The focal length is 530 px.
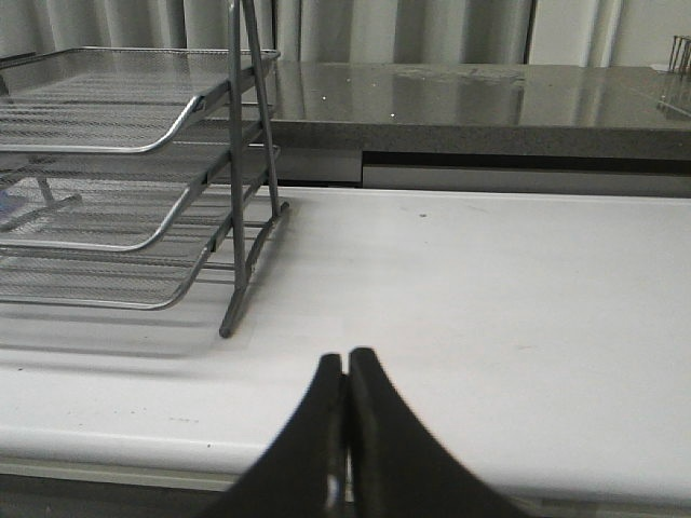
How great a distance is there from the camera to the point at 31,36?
1.284 m

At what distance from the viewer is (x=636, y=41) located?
1139 mm

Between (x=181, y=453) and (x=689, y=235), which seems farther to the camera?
(x=689, y=235)

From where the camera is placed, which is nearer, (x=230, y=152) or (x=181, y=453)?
(x=181, y=453)

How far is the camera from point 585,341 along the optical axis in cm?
44.4

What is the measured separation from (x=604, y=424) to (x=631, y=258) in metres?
0.274

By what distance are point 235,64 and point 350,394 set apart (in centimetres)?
40.6

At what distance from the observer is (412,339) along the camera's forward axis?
0.446 metres

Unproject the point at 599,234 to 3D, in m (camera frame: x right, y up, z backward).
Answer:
(0.302, 0.014, -0.628)

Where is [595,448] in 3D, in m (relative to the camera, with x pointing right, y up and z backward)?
(0.163, -0.130, -0.345)

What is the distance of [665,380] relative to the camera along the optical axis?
15.85 inches

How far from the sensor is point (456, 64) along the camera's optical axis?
47.29 inches

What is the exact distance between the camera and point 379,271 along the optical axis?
550 mm

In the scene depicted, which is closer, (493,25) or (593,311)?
(593,311)

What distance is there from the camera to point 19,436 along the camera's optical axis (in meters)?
0.358

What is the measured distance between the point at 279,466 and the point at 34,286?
493mm

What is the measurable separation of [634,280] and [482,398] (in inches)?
10.08

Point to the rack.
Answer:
[141, 161]
